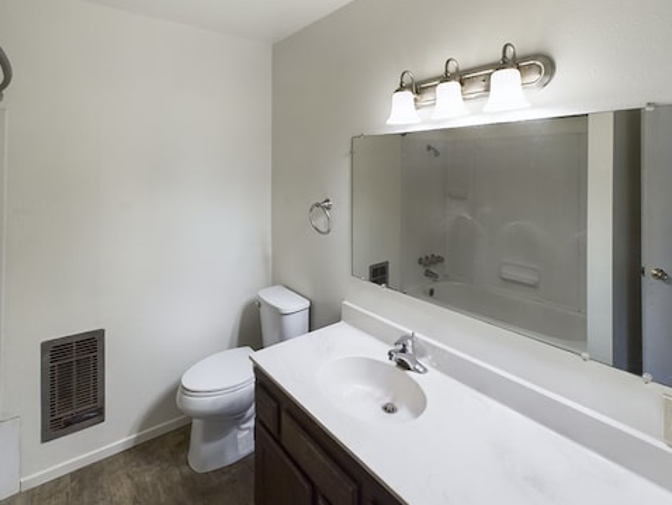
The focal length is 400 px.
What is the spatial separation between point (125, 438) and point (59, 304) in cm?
85

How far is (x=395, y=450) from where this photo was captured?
103 centimetres

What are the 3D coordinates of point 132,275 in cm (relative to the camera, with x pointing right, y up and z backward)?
(-112, -13, -211)

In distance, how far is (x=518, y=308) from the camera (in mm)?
1331

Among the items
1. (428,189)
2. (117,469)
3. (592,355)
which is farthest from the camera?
(117,469)

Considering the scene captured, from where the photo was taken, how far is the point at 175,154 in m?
2.20

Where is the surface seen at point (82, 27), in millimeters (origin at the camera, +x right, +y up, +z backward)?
(-1226, 1078, -1897)

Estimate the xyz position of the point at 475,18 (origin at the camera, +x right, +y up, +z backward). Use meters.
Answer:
(0.47, 0.79, -1.41)

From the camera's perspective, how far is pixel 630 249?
3.54 feet

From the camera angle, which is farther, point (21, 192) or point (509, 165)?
point (21, 192)

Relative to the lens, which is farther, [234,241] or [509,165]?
[234,241]

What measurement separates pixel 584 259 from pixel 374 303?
90 cm

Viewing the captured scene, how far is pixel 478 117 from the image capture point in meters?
1.43

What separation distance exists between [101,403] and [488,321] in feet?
6.55

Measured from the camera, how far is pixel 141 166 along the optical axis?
2.09m

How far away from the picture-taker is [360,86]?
1885 mm

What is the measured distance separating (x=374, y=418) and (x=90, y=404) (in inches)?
62.5

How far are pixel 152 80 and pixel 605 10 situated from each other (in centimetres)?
198

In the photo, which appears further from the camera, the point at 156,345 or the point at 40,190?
the point at 156,345

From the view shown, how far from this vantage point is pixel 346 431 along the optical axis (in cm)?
111

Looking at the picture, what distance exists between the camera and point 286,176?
96.0 inches

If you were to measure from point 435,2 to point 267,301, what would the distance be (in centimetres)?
159

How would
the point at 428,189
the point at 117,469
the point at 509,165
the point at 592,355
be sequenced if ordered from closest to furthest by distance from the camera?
the point at 592,355 → the point at 509,165 → the point at 428,189 → the point at 117,469
